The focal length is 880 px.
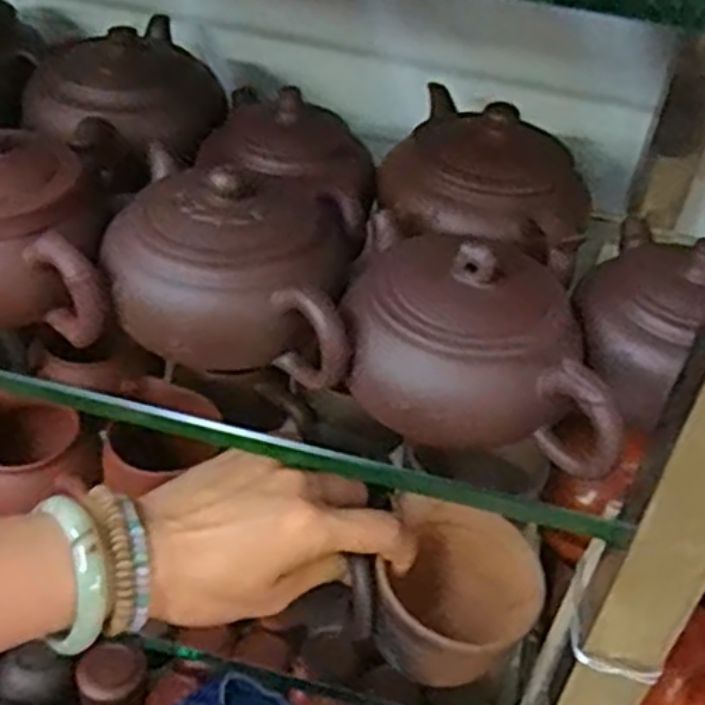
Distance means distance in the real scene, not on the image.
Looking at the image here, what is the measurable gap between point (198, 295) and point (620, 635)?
20.6 cm

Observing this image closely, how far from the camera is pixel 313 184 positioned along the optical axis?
42.4 centimetres

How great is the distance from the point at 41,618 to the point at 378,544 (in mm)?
150

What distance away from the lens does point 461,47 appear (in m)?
0.537

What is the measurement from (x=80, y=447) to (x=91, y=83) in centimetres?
19.8

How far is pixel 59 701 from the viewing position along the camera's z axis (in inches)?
29.52

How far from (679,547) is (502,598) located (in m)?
0.180

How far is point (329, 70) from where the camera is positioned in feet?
1.883

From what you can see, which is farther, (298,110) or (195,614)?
(298,110)

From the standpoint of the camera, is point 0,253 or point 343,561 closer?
point 0,253

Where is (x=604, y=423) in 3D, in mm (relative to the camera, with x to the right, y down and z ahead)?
(91, 26, 316)

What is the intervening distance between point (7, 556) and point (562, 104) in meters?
0.407

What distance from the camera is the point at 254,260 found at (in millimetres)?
348

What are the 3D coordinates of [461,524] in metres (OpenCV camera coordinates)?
(0.056, 0.089, 0.453)

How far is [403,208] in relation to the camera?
0.427m

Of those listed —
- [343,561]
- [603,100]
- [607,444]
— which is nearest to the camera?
[607,444]

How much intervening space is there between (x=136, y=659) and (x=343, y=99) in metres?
0.512

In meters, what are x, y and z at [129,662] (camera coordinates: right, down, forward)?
(-0.195, 0.272, 0.776)

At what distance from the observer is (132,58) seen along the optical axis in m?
0.479

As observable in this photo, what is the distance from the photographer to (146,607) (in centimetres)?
37.4

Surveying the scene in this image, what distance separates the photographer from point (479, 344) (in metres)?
0.335

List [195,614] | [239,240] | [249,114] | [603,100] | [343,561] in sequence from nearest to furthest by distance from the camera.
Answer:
[239,240] < [195,614] < [343,561] < [249,114] < [603,100]

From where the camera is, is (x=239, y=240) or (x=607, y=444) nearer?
(x=607, y=444)
